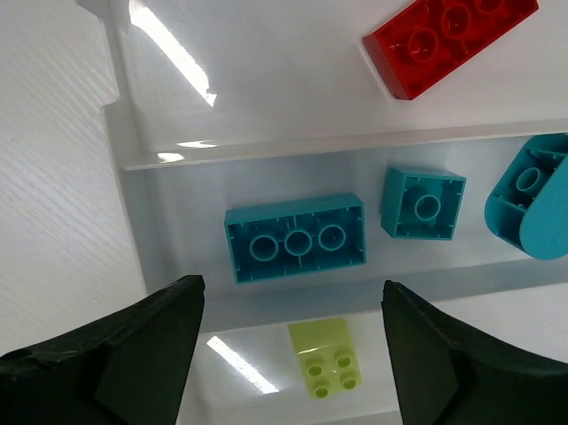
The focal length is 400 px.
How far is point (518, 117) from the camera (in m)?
0.200
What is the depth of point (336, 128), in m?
0.189
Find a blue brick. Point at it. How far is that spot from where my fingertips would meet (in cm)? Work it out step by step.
Where the fingertips would meet: at (290, 287), depth ≈ 14.9 cm
Blue brick: at (308, 235), depth ≈ 18.2 cm
Ahead = object depth − fingertip depth = 18.2 − 14.9 = 3.3 cm
Right of the fingertips ≈ 0.7 cm
Down from the fingertips ≈ -2.0 cm
Distance = √(ahead² + right² + down²) = √(3.3² + 0.7² + (-2.0)²) = 3.9 cm
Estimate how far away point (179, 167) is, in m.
0.185
